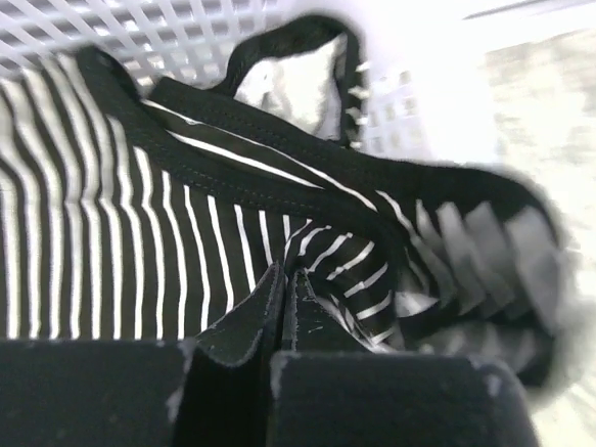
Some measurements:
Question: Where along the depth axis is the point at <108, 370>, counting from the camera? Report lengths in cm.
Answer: 3.2 centimeters

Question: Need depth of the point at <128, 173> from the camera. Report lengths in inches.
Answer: 6.7 inches

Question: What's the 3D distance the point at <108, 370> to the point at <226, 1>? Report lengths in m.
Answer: 0.144 meters

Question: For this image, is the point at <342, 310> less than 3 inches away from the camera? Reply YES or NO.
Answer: NO

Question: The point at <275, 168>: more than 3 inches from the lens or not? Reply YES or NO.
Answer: YES

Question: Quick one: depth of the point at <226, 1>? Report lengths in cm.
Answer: 14.3 centimeters

